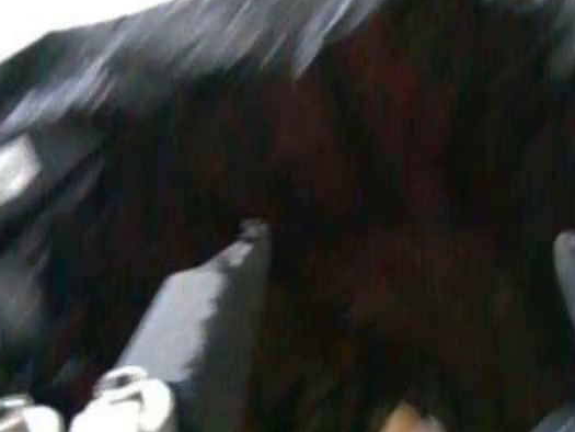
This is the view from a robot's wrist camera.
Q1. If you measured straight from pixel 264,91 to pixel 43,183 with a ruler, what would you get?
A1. Around 8.6cm

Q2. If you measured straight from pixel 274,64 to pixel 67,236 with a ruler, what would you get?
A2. Around 9.6cm

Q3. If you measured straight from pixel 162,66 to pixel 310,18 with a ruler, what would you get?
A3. Around 5.9cm

